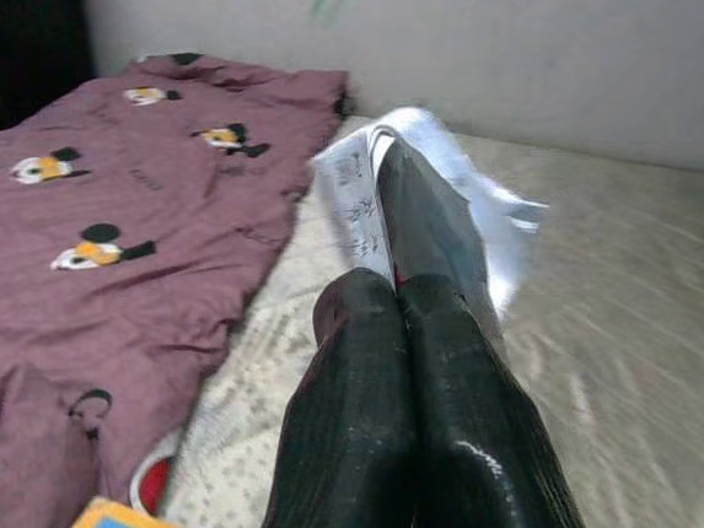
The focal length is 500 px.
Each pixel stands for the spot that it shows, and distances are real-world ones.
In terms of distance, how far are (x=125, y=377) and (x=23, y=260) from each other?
12.11 inches

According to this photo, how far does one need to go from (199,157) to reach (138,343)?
542 millimetres

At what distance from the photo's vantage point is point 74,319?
0.613 metres

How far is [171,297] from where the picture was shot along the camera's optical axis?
2.176 ft

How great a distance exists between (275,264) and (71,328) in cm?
29.9

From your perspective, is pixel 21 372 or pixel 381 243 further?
pixel 21 372

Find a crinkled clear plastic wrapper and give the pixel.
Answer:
[366, 184]

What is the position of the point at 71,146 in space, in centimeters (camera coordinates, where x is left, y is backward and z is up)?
(57.0, -101.4, 23.8)

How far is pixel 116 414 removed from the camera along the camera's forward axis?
1.650 feet

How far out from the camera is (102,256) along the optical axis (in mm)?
736

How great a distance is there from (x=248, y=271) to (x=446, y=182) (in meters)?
0.640

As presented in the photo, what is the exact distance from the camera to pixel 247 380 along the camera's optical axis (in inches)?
23.42

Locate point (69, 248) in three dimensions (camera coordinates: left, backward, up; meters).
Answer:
(0.422, -0.744, 0.023)

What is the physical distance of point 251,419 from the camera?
54.9 cm

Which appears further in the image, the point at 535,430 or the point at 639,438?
the point at 639,438

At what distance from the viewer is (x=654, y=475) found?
539 mm

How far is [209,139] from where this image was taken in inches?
43.65

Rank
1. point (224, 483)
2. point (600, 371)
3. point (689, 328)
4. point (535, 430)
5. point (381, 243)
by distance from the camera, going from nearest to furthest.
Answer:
point (535, 430)
point (381, 243)
point (224, 483)
point (600, 371)
point (689, 328)
